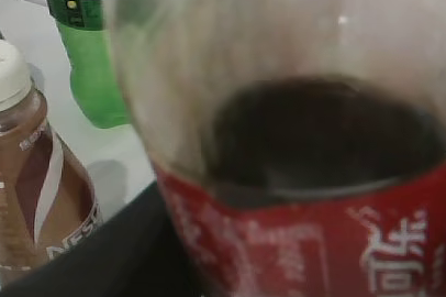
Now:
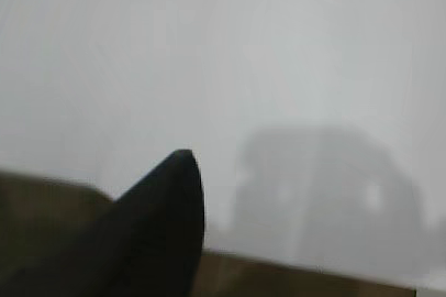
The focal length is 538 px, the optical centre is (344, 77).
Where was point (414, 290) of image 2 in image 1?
out of view
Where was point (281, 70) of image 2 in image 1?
out of view
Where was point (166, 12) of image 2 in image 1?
out of view
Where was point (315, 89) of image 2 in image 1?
out of view
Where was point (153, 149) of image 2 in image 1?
out of view
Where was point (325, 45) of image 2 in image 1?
out of view
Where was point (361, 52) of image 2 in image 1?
out of view
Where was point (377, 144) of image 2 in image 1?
out of view
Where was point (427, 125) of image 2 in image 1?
out of view
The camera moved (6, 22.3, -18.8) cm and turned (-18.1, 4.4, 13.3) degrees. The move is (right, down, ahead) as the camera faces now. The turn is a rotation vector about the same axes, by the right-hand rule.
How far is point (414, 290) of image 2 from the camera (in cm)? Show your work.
In image 1: out of view, so can't triangulate
Estimated depth ≈ 32.3 cm
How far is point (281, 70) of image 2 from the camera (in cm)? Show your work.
In image 1: out of view, so can't triangulate
Estimated depth ≈ 40.2 cm
